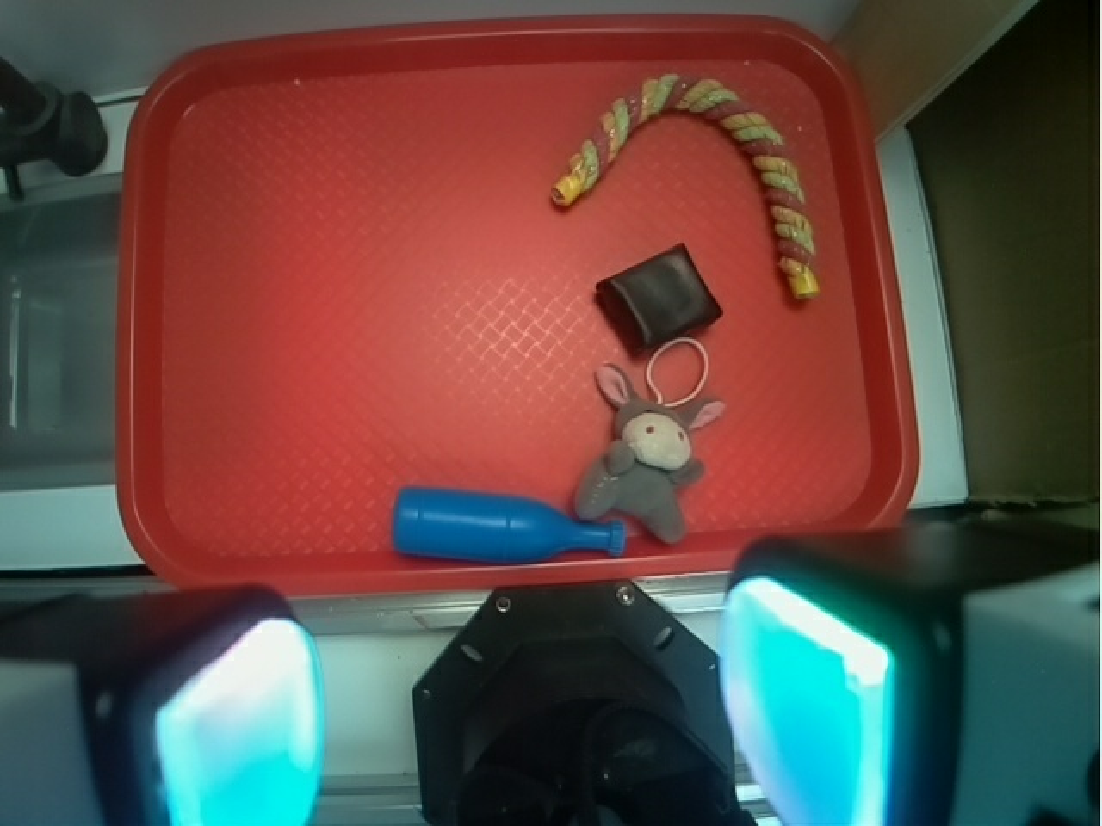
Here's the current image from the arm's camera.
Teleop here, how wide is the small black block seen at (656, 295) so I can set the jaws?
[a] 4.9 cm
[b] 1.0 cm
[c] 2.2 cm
a
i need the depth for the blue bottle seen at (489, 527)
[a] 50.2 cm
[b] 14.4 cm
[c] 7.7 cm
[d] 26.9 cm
d
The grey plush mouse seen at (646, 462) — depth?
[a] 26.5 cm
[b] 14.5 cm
a
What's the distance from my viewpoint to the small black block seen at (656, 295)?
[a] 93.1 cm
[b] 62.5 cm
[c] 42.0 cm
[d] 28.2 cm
d
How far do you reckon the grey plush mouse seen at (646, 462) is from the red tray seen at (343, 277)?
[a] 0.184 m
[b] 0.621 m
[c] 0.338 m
a
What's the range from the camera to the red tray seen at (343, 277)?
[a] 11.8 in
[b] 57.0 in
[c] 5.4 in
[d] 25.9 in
a
